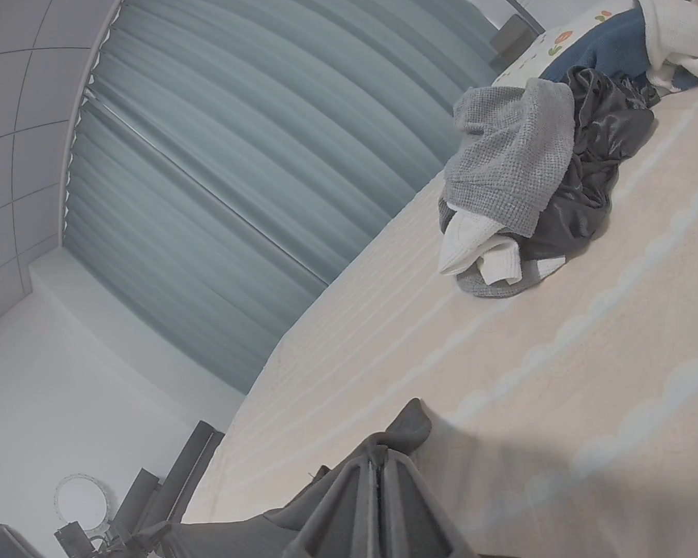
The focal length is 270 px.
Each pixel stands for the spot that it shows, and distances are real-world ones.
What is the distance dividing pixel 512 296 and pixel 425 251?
29.3 cm

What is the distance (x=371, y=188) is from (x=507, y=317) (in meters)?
1.333

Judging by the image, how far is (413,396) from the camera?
235mm

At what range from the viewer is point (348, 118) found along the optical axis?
1.303m

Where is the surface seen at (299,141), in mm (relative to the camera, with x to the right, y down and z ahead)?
(-272, -747, 1393)

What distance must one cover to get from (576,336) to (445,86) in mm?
1465

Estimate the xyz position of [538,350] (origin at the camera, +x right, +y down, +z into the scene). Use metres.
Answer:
(0.131, 0.046, 0.154)

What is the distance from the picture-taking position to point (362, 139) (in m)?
1.335

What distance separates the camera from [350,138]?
4.412 feet

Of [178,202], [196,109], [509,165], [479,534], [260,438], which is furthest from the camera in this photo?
[178,202]

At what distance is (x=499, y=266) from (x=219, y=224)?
1812 millimetres

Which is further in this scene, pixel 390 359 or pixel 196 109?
pixel 196 109

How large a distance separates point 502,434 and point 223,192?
181.6 centimetres

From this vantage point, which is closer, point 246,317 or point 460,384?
point 460,384

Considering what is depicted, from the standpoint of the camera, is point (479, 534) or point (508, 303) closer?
point (479, 534)

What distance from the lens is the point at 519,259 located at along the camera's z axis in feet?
0.645

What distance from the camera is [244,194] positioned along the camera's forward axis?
1.576m

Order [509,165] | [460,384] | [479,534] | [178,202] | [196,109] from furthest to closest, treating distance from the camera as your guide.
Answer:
1. [178,202]
2. [196,109]
3. [460,384]
4. [509,165]
5. [479,534]

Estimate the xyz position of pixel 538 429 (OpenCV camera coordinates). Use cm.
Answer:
(10.8, 8.4, 11.5)

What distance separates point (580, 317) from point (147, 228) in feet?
7.889

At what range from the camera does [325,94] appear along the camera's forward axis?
1.265 meters

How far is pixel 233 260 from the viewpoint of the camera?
5.858 ft

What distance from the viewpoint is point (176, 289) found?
1.993 metres
